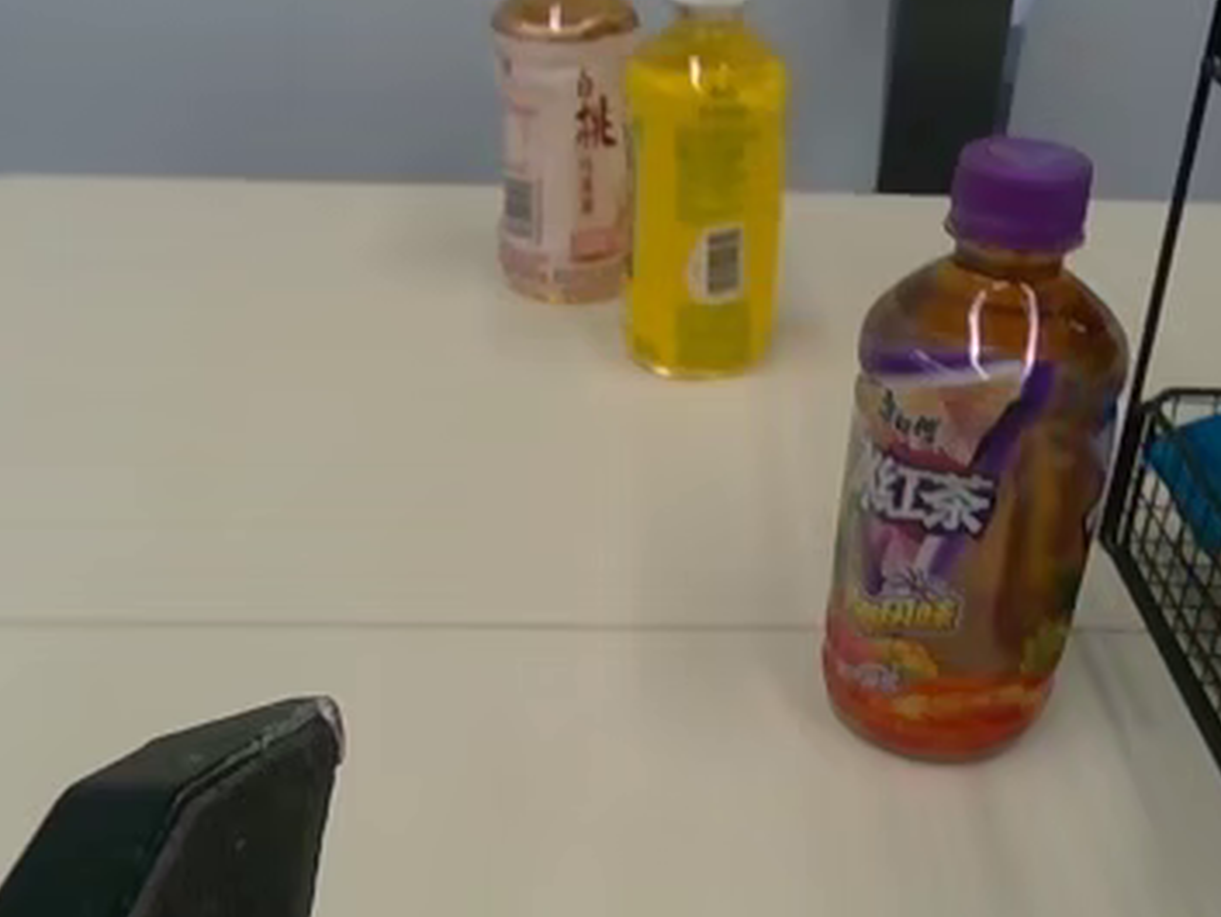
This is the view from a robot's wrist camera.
width of the orange bottle seen at column 990, row 358?
6.1 cm

what length is the orange bottle seen at column 990, row 358
15.3 cm

For a 6 cm opening, is the cap seen at column 1015, row 192 narrow enough? Return a boolean.
True

